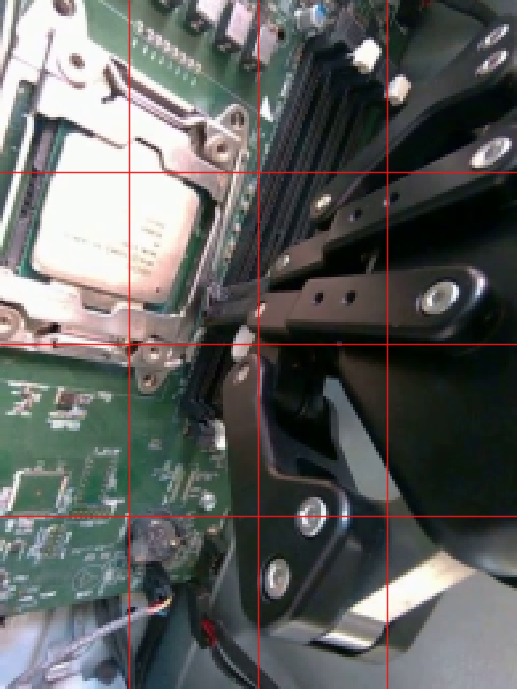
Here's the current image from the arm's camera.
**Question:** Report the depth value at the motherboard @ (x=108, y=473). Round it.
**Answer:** From the look of it, the motherboard @ (x=108, y=473) is 0.16 meters from the camera.

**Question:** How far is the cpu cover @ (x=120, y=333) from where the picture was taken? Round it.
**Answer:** Looking through the camera, the cpu cover @ (x=120, y=333) is about 0.13 meters away.

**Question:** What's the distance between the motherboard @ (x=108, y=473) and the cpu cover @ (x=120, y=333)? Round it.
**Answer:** The distance of the motherboard @ (x=108, y=473) from the cpu cover @ (x=120, y=333) is about 0.06 meters.

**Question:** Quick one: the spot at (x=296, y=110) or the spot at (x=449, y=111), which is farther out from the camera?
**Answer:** Between the spot at (x=449, y=111) and the spot at (x=296, y=110), the one lying at greater depth is the spot at (x=296, y=110).

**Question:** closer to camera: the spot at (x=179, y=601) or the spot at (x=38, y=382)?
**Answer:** In the depth comparison of the spot at (x=179, y=601) and the spot at (x=38, y=382), the closer one is the spot at (x=38, y=382).

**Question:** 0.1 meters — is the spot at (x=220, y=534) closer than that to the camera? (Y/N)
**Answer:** N

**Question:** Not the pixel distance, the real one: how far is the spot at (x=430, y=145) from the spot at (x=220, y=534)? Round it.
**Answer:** The direct distance between the spot at (x=430, y=145) and the spot at (x=220, y=534) works out to 0.18 meters.

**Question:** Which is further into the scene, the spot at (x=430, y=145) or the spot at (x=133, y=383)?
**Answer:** Between the spot at (x=430, y=145) and the spot at (x=133, y=383), the object deeper in the scene is the spot at (x=133, y=383).

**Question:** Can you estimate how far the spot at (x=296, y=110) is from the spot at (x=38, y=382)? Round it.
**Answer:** As the crow flies, the spot at (x=38, y=382) to the spot at (x=296, y=110) is 0.13 meters.

